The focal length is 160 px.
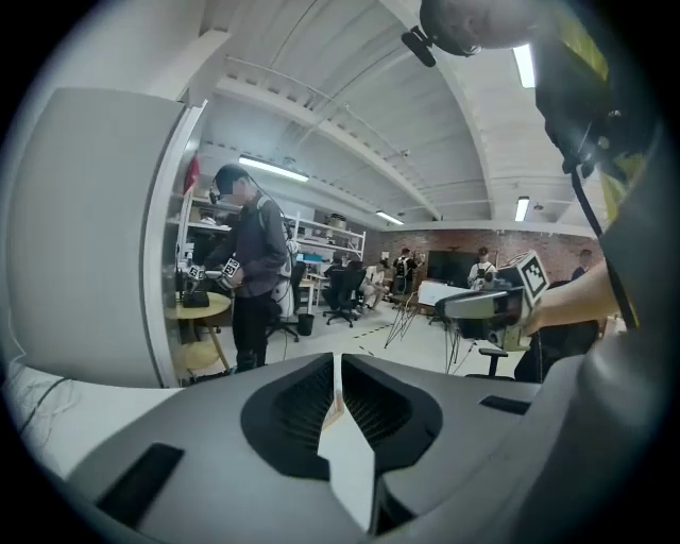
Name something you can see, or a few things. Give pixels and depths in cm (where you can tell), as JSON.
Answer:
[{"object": "hairline slit", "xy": [336, 361]}, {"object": "person", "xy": [252, 270], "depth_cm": 87.5}]

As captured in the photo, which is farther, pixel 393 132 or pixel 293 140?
pixel 293 140

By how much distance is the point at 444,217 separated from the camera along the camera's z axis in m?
4.337

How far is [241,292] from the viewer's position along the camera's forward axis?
92.0 cm

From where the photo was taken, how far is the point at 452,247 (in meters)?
3.899

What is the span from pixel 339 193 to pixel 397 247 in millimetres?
2512

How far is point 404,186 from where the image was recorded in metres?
2.841

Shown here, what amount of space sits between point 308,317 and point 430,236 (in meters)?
4.157

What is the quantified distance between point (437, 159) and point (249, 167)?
3520 millimetres

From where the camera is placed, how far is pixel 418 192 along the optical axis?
10.547ft

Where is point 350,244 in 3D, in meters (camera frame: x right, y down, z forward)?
(0.281, -0.732, 4.444)

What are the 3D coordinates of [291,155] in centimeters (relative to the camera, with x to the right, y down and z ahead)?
(-87.1, -208.1, 245.6)

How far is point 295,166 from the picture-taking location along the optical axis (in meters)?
2.848

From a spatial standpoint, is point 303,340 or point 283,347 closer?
point 283,347

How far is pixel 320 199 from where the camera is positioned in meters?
3.886

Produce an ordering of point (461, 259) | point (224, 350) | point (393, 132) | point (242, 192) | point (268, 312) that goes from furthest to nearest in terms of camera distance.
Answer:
1. point (461, 259)
2. point (393, 132)
3. point (224, 350)
4. point (268, 312)
5. point (242, 192)

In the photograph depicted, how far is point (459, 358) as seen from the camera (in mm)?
1802

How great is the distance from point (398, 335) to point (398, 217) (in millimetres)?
3485
